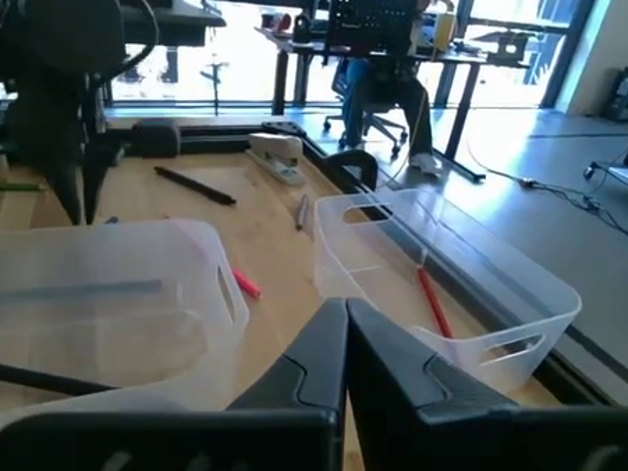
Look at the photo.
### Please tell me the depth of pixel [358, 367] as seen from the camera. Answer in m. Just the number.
0.09

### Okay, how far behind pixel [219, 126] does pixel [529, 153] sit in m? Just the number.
3.07

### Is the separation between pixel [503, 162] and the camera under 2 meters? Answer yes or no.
No

